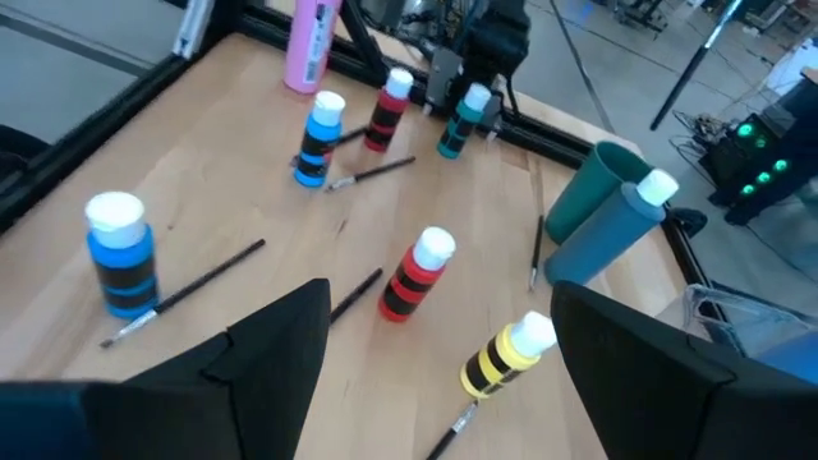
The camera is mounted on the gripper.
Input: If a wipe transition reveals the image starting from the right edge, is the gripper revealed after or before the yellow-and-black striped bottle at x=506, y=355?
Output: after
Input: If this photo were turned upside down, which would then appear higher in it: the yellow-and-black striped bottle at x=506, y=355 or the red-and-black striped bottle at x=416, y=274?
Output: the yellow-and-black striped bottle
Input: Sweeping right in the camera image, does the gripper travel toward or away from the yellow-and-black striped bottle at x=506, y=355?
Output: toward
